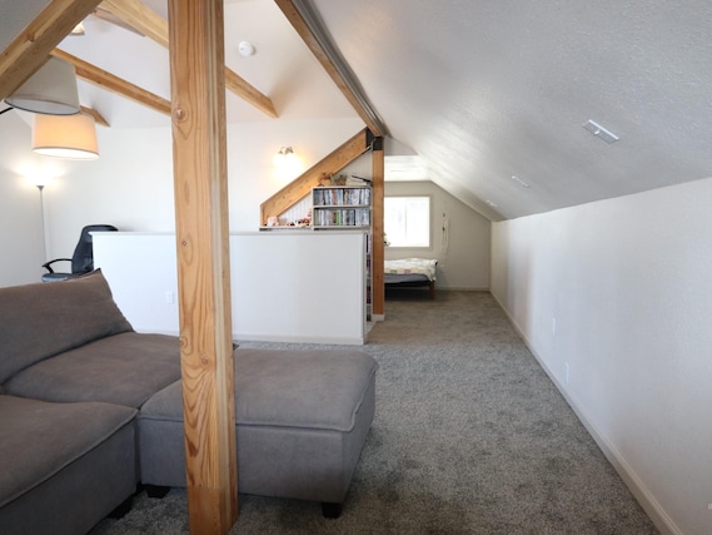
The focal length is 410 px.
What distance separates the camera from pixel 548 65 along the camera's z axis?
129 cm

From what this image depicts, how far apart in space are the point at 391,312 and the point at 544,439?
348 centimetres

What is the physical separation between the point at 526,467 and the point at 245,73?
5.02 m

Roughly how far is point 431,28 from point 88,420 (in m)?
1.94

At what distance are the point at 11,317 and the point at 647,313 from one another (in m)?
2.80

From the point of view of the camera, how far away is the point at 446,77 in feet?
6.54

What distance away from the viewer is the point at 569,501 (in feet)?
5.32

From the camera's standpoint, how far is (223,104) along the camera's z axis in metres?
1.49

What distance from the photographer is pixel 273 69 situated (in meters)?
4.97

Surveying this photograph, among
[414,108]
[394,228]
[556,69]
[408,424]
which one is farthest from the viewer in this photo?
[394,228]

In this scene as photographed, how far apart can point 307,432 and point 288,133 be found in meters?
4.76

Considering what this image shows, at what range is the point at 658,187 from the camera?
59.6 inches

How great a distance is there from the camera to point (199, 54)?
4.57ft

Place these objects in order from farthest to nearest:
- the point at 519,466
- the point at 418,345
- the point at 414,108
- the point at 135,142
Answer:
the point at 135,142 → the point at 418,345 → the point at 414,108 → the point at 519,466

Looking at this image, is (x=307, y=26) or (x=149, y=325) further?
(x=149, y=325)

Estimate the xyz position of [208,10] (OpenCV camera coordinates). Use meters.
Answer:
(-0.50, -0.87, 1.40)

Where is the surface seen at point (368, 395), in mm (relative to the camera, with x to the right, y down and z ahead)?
(64, 629, 2003)

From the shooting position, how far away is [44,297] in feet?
7.12

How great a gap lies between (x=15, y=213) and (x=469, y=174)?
6.49 m

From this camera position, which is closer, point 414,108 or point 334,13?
point 334,13

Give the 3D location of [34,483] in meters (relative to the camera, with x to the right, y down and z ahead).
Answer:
(-0.91, 0.61, 1.19)

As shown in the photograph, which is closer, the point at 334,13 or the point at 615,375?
the point at 615,375

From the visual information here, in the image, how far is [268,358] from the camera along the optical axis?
206cm
